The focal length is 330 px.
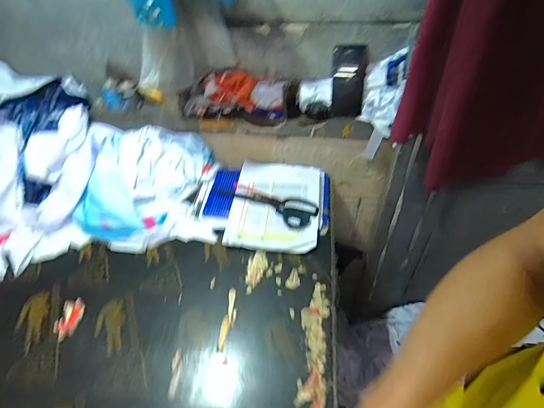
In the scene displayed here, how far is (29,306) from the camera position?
2.199 ft

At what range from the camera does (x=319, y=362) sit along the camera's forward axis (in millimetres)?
584

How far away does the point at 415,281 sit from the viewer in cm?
113.0

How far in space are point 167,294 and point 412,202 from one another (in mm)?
676

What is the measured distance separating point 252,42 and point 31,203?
666 mm

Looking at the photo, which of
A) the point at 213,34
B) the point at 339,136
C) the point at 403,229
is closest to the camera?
the point at 213,34

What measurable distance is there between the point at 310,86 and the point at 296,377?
680 mm

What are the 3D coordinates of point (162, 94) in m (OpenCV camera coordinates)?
(-0.269, -0.270, 0.814)

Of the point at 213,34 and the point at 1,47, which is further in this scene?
the point at 1,47

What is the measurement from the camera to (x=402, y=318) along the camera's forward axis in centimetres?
120.9

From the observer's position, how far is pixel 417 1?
2.392 feet

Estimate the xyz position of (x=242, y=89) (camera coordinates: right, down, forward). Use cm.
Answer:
(-7.7, -30.5, 88.0)

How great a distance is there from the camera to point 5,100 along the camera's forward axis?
0.832 metres

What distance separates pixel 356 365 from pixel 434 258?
475mm

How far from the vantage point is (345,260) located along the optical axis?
117.9 centimetres

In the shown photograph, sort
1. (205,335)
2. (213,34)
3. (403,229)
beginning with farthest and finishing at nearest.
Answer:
(403,229) > (213,34) > (205,335)

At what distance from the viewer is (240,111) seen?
2.968ft

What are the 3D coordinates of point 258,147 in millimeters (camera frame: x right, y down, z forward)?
(-38, -155, 919)

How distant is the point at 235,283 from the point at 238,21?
59.2 cm

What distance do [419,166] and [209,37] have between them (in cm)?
61.0

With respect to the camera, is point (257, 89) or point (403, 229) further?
point (403, 229)

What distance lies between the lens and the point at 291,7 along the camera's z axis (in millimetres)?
733

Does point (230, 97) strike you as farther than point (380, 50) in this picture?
Yes
